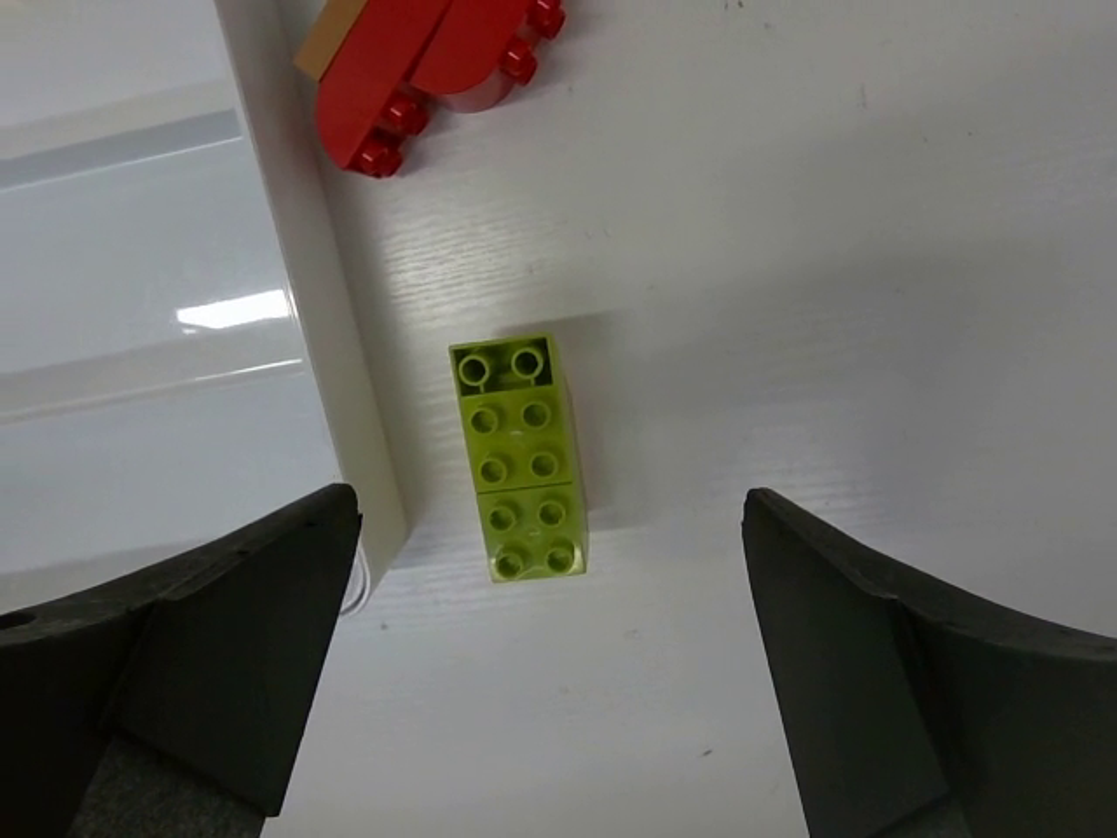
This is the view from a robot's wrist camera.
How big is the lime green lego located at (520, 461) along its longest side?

roughly 76 mm

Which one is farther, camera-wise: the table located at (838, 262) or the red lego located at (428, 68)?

the table

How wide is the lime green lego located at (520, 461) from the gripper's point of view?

roughly 33 mm

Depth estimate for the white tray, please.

roughly 211 mm

